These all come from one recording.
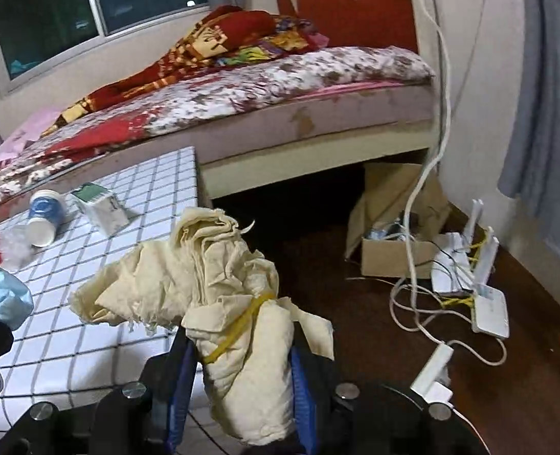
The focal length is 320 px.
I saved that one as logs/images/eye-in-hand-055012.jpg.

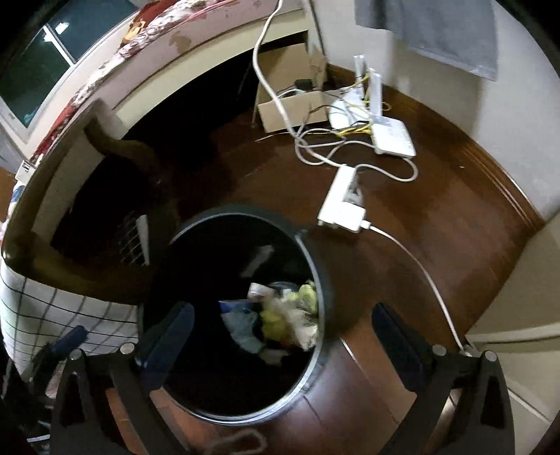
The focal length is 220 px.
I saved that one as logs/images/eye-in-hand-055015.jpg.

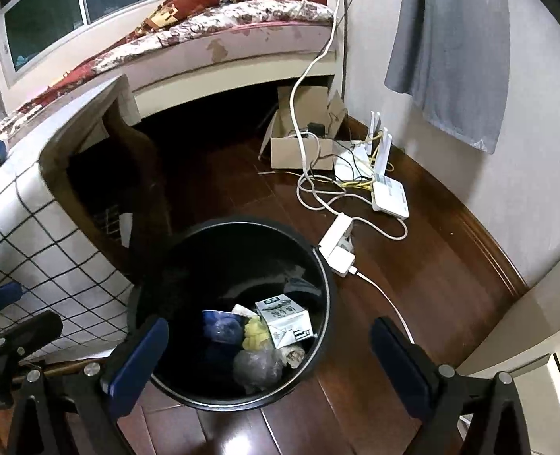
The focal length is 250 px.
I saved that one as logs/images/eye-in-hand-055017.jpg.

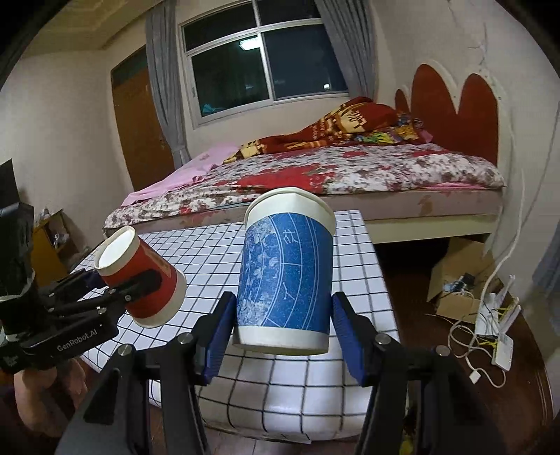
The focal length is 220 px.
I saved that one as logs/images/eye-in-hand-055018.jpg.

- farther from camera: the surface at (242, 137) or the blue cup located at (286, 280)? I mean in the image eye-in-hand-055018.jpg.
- the surface at (242, 137)
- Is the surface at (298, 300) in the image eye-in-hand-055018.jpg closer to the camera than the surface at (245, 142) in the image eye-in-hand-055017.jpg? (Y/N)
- Y
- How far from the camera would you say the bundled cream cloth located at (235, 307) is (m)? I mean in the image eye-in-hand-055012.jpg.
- 0.100 m
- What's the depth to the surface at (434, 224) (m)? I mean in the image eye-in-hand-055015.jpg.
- 0.389 m
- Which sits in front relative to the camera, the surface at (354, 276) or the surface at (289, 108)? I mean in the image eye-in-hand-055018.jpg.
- the surface at (354, 276)
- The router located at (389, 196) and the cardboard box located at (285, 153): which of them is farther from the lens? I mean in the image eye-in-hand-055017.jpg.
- the cardboard box
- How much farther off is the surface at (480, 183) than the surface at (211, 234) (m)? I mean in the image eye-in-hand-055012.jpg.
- 0.673 m
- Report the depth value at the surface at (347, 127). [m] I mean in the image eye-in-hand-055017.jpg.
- 0.925 m
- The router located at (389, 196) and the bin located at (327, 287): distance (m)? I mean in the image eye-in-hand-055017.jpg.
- 0.492 m
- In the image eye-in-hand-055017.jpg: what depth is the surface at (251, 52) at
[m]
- 0.620 m
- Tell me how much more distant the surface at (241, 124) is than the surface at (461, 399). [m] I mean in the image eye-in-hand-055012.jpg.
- 0.191 m
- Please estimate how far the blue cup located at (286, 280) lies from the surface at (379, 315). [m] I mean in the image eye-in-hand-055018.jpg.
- 0.249 m
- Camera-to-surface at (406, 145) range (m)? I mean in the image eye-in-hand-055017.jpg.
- 0.703 m
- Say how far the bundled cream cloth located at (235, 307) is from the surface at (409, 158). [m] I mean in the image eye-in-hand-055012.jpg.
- 0.990 m
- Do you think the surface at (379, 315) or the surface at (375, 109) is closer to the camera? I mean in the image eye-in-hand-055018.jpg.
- the surface at (379, 315)
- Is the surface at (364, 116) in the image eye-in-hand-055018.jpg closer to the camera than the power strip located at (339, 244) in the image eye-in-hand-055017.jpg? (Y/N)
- N
